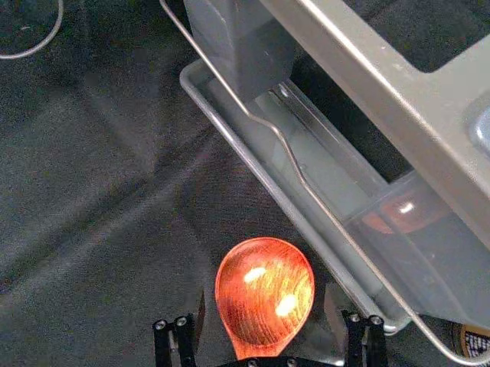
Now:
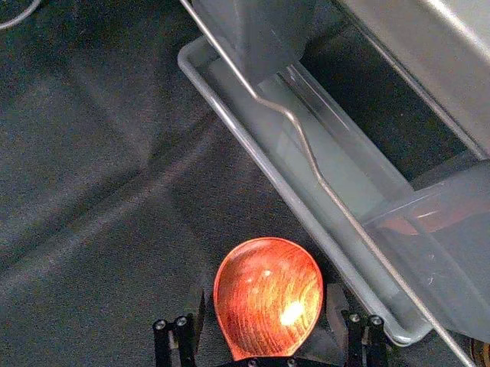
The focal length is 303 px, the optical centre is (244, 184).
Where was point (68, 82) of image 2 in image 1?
[80, 101]
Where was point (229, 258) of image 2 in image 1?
[228, 256]
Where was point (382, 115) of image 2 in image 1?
[366, 125]
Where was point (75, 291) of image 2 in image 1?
[89, 290]
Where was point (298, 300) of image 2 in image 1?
[292, 294]
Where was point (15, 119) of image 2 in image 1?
[33, 135]
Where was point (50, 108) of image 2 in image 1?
[64, 125]
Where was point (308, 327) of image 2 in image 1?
[301, 319]
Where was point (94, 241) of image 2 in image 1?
[106, 244]
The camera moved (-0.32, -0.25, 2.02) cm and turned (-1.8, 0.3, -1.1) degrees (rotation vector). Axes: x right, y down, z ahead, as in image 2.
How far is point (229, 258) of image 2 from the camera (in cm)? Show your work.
Match in image 1: (228, 256)
Lens distortion: small
Corrected for the turn = (228, 256) rotated by (1.8, -0.3, 1.1) degrees = (225, 246)
Disparity in y = 246 - 258 = -12 px
Pixels from centre = 246 - 184 = 62 px
Depth = (focal length * move down - pixels from centre * move ahead) / disparity = (303 * (-0.25) - 62 * 2.02) / (-12) = (-75.75 - 125.24) / (-12) = -200.99 / (-12) = 16.7 cm
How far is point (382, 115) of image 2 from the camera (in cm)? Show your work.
Match in image 1: (366, 125)
Lens distortion: small
Corrected for the turn = (366, 125) rotated by (1.8, -0.3, 1.1) degrees = (366, 118)
Disparity in x = 366 - 382 = -16 px
Pixels from centre = 366 - 244 = 122 px
Depth = (focal length * move right - pixels from centre * move ahead) / disparity = (303 * (-0.32) - 122 * 2.02) / (-16) = (-96.96 - 246.44) / (-16) = -343.4 / (-16) = 21.5 cm
